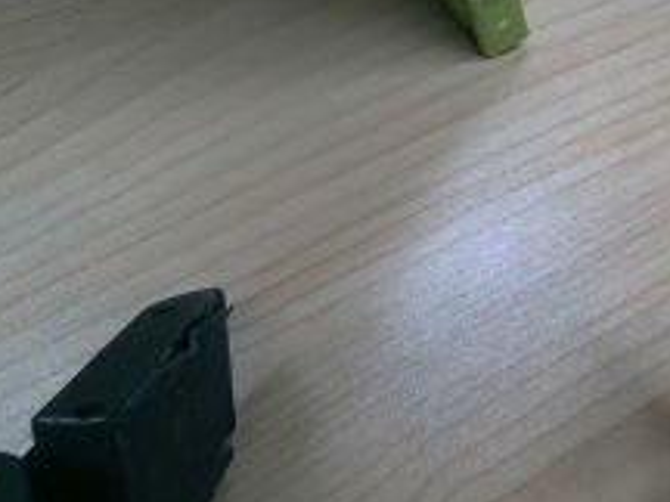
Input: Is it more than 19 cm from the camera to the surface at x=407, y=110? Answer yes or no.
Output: no
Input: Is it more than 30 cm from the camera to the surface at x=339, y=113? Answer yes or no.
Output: no
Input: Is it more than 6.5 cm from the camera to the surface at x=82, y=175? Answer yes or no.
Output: yes
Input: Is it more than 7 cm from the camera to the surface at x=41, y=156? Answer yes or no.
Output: yes
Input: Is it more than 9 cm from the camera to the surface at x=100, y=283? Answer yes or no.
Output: yes
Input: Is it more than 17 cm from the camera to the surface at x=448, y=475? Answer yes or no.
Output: no
